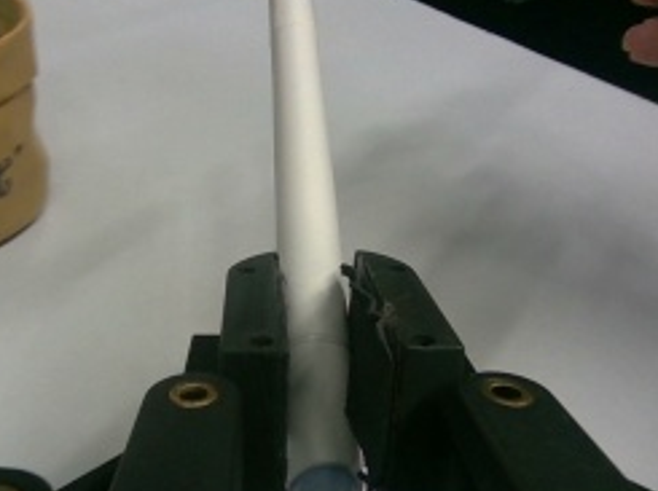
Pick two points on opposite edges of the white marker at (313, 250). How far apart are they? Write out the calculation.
Actual size ≈ 1.0 cm
Endpoints: (277, 252), (339, 249)
Size in pixels = √((339 - 277)² + (252 - 249)²) = 62 px
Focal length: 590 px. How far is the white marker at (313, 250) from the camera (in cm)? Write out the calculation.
Depth = focal length · actual size / size in pixels = 590 · 1.0 / 62 = 9.5 cm
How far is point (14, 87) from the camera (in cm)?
18.1
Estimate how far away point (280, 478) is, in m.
0.08
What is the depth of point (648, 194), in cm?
33.4
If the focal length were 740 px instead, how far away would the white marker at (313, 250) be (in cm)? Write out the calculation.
Depth = focal length · actual size / size in pixels = 740 · 1.0 / 62 = 11.9 cm
